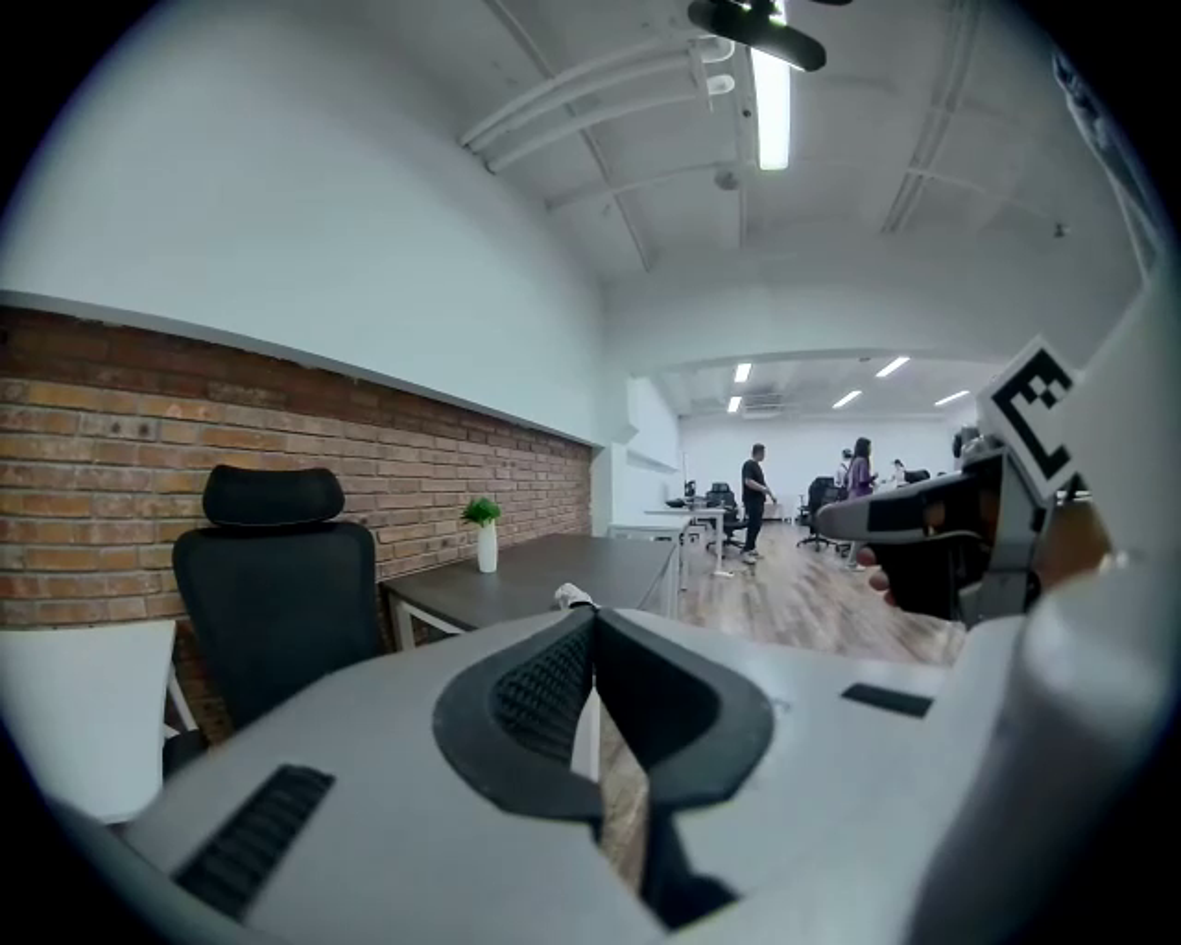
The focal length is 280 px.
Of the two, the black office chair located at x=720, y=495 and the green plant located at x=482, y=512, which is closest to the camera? The green plant.
